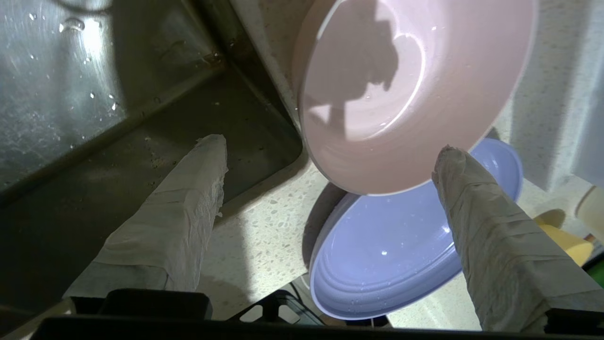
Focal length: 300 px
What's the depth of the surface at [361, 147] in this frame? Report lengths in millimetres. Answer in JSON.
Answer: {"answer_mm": 202}
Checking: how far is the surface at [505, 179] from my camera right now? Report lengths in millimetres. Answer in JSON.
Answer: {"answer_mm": 272}
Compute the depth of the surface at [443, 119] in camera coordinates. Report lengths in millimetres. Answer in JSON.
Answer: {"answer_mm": 201}
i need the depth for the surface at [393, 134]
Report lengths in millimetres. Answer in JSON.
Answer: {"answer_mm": 208}
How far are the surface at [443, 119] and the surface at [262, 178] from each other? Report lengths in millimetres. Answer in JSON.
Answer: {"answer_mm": 129}
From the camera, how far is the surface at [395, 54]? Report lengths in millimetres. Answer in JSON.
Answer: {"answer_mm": 182}
